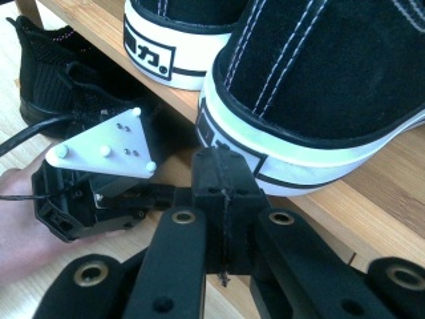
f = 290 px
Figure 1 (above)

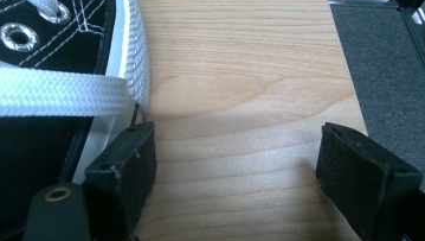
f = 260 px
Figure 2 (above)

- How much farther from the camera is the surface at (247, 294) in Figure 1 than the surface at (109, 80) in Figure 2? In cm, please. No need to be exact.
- 19 centimeters
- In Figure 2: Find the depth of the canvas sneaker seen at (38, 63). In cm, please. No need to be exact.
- 8 centimeters
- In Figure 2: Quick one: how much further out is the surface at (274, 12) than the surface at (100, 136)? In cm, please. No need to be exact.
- 8 centimeters
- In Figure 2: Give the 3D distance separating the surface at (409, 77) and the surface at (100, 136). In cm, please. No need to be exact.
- 109 centimeters
